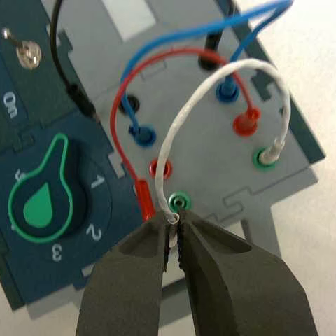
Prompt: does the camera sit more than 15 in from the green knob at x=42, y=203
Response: No.

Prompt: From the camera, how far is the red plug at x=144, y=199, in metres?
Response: Roughly 0.163 m.

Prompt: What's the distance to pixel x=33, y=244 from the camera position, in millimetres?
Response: The depth is 190 mm.

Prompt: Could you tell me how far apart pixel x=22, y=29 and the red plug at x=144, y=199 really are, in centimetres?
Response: About 14.9 cm apart.

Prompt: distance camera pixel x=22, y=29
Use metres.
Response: Around 0.200 m.

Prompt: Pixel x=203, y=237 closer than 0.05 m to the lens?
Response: No.

